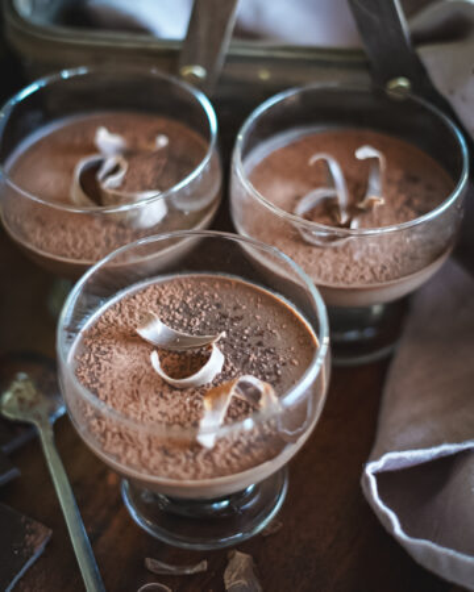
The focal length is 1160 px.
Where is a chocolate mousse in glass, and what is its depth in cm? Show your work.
Location: (196, 382)
Edges: (183, 232), (212, 547)
Size in the image = sqrt((212 - 183)**2 + (547 - 232)**2) = 316 px
Actual size ~ 10.5 cm
Depth = focal length * actual size / size in the image = 1160 * 10.5 / 316 = 38.5 cm
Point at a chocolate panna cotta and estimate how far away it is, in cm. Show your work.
Location: (166, 405)
Edges: (71, 405), (314, 353)
Size in the image = sqrt((314 - 71)**2 + (405 - 353)**2) = 249 px
Actual size ~ 8.1 cm
Depth = focal length * actual size / size in the image = 1160 * 8.1 / 249 = 37.7 cm
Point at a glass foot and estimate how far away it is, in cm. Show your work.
Location: (207, 513)
Edges: (133, 518), (279, 508)
Size in the image = sqrt((279 - 133)**2 + (518 - 508)**2) = 146 px
Actual size ~ 5.1 cm
Depth = focal length * actual size / size in the image = 1160 * 5.1 / 146 = 40.5 cm
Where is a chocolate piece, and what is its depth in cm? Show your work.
Location: (174, 568)
Edges: (145, 566), (206, 568)
Size in the image = sqrt((206 - 145)**2 + (568 - 566)**2) = 61 px
Actual size ~ 2.0 cm
Depth = focal length * actual size / size in the image = 1160 * 2.0 / 61 = 38.0 cm
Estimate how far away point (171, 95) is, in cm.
48.3
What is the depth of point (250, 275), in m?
0.411
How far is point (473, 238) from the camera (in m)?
0.466
